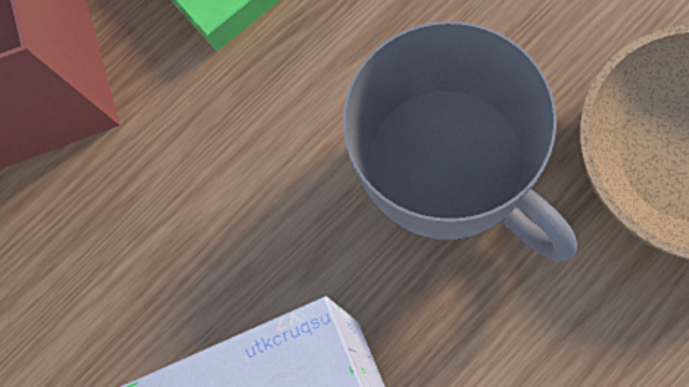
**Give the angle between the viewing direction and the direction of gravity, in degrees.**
15 deg.

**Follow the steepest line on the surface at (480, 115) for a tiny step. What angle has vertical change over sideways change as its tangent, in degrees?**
0 deg.

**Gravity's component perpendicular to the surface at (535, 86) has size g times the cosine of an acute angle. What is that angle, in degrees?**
89 deg.

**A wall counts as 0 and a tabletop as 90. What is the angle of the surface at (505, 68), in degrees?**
2 deg.

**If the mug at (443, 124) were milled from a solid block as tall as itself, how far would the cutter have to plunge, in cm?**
6.8 cm.

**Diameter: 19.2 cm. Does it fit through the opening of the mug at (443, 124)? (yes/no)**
No.

